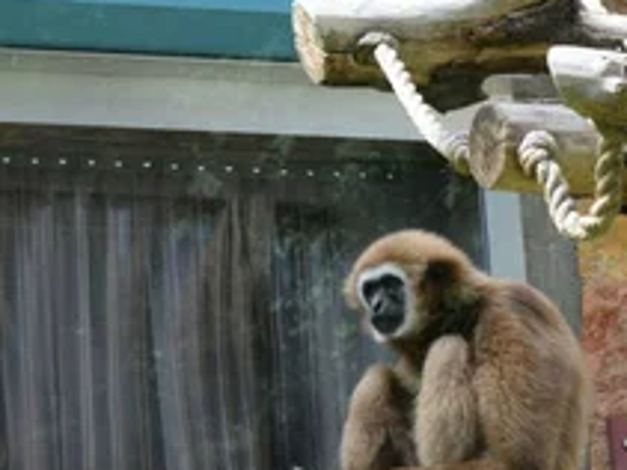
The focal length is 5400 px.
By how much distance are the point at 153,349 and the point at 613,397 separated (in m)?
1.40

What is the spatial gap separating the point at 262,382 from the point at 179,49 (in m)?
1.02

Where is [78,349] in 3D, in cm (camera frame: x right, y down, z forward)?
(-67, 33, 1538)

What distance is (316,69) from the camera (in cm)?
1060

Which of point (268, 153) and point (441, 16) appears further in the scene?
point (268, 153)

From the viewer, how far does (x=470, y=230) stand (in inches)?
649

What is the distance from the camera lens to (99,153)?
1562cm

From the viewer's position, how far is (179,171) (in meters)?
15.8

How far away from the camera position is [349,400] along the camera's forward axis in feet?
52.4

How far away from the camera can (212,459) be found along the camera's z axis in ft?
50.5

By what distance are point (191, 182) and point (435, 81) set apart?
5.26 metres

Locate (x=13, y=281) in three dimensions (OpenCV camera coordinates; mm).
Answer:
(-856, 131, 15410)

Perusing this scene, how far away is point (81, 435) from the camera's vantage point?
1523cm

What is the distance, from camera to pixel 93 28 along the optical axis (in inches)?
600

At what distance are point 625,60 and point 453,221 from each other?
7290 millimetres

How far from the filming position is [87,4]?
49.4ft

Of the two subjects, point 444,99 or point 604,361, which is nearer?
point 444,99

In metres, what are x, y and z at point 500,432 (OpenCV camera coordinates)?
(0.49, 0.52, 14.15)

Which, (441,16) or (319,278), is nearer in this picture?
(441,16)

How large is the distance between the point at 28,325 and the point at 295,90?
113cm

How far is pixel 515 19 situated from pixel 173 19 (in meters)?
4.96
